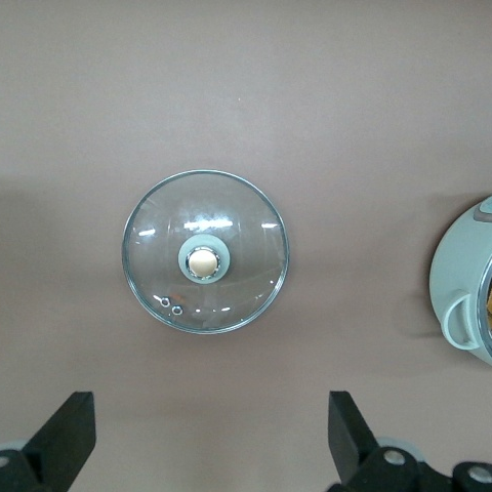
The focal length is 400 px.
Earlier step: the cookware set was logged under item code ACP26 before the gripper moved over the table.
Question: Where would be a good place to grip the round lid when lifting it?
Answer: By its center knob

Question: Along the gripper's pointing direction, how far is the fingertip plane from the pot seen at <465, 282>?
Answer: Approx. 337 mm.

Question: Can you see if the lid seen at <205, 253> is left of the fingertips? Write 1 for yes and 0 for no.
Answer: 1

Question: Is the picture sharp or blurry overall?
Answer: Sharp

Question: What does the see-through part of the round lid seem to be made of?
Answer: Clear glass

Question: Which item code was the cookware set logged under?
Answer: The cookware set was logged under item code ACP26.

Question: Sideways distance, fingertips to the pot seen at <465, 282>?
Answer: Right 298 mm.

